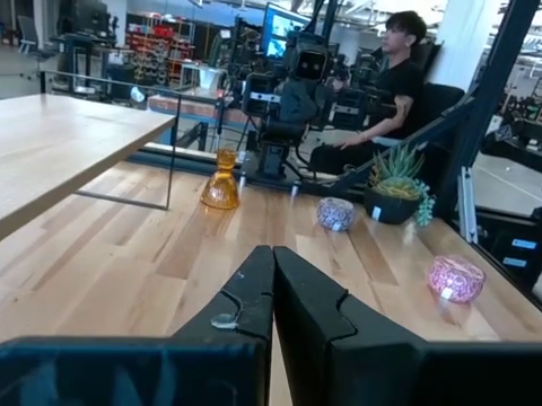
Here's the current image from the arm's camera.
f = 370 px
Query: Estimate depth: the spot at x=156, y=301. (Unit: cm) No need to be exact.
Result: 38
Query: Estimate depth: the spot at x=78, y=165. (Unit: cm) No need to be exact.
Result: 28
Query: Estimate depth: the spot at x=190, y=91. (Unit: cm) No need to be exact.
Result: 234
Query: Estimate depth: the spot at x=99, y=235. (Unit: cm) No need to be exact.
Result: 48
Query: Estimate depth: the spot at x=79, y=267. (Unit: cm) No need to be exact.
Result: 40
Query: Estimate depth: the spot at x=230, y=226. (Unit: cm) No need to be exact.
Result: 59
